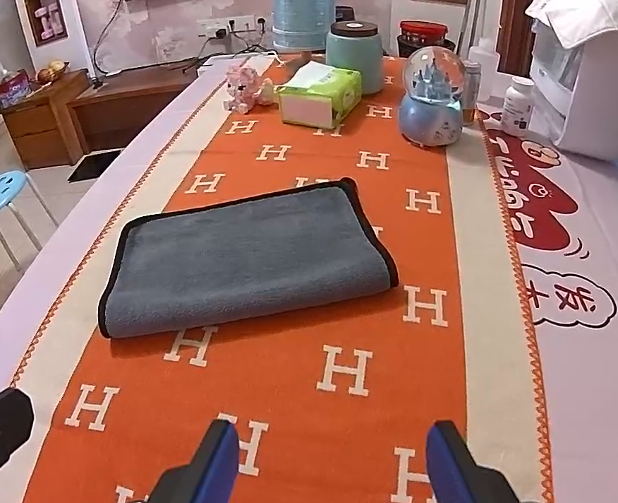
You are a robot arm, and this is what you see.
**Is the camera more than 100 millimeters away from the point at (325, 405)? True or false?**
True

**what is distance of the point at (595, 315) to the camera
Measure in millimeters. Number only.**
389

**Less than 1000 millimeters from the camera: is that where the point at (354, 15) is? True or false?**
False

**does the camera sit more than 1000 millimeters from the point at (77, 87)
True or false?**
True

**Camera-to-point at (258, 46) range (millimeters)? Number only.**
2207

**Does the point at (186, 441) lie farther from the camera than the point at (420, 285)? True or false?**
False

